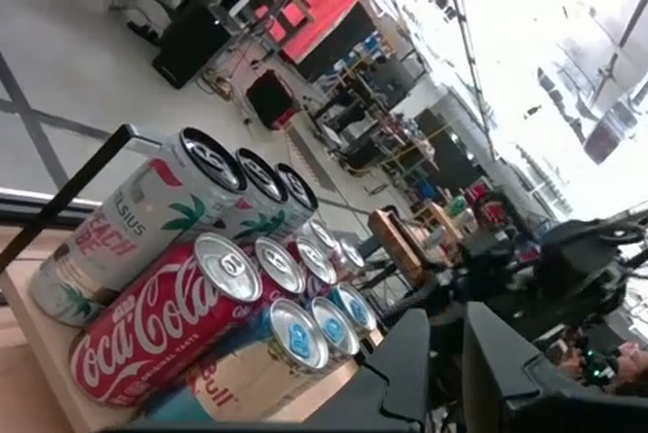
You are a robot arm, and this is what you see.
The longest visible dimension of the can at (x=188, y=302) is 13.3 cm.
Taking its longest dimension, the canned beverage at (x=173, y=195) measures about 16.5 cm.
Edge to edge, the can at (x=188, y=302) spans 6.2 cm.
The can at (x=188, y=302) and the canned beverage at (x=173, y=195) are 6.6 cm apart.
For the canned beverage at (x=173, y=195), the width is 4.8 cm.
